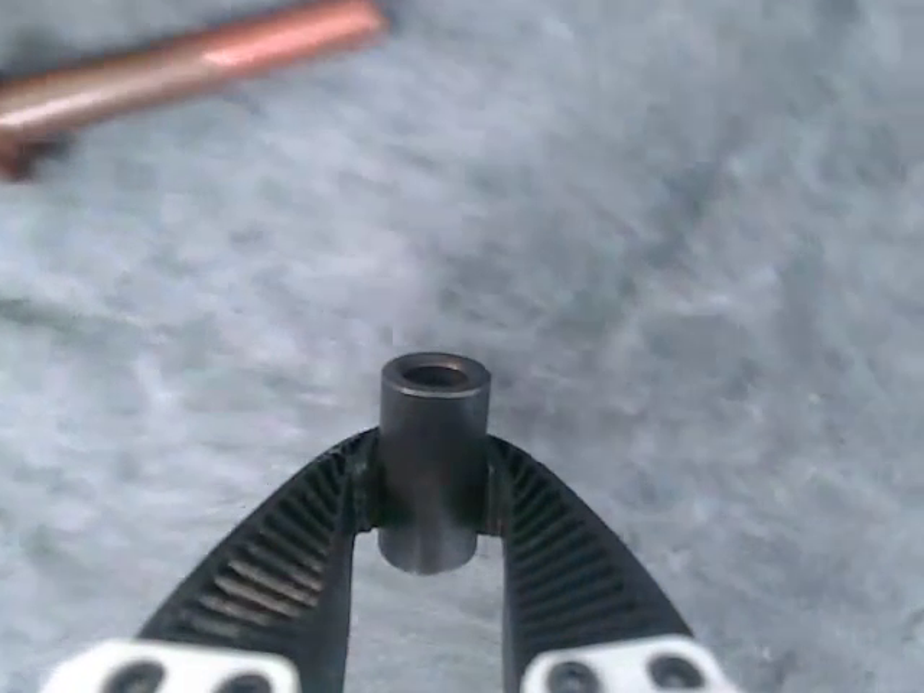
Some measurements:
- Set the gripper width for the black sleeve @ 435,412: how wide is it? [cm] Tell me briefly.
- Approximately 1.9 cm.
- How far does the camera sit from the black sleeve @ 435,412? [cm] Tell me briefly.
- That's 10.6 cm.
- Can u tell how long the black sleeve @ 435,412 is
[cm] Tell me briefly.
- Looks like 3.9 cm.
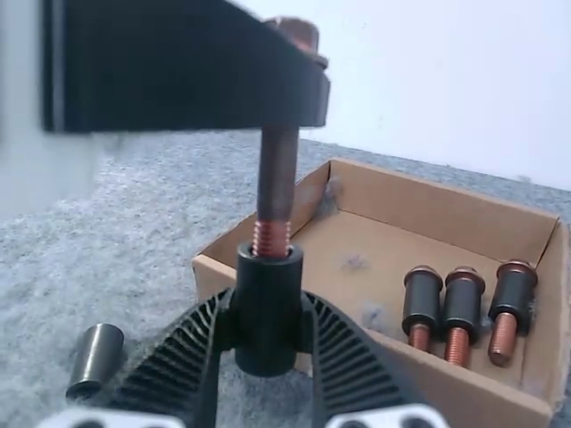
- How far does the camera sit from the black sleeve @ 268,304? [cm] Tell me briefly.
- That's 10.9 cm.
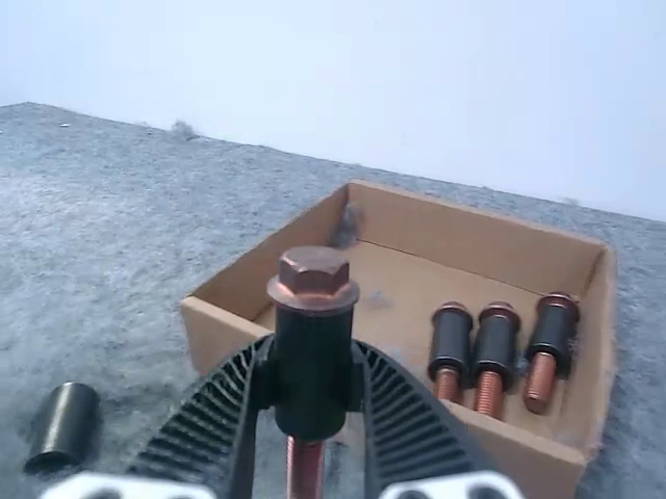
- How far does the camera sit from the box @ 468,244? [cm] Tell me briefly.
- That's 27.4 cm.
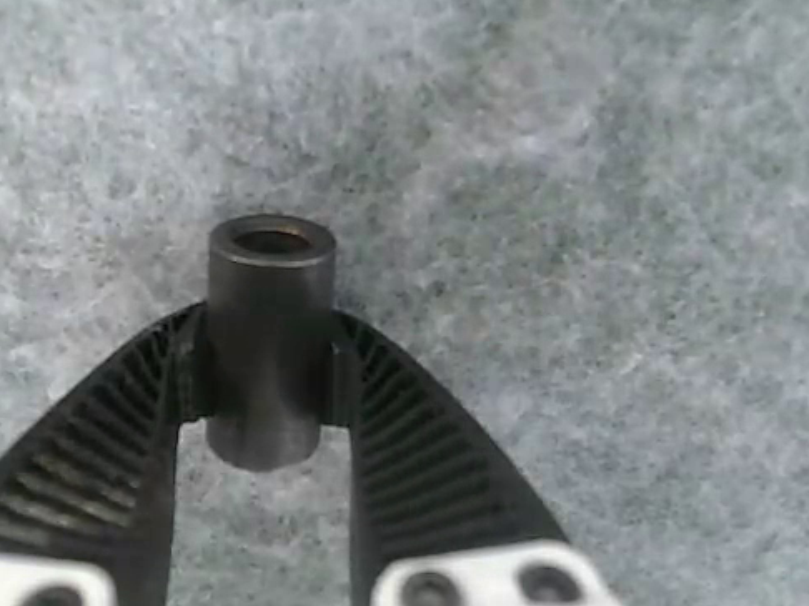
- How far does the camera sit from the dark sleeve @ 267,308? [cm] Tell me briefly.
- That's 10.7 cm.
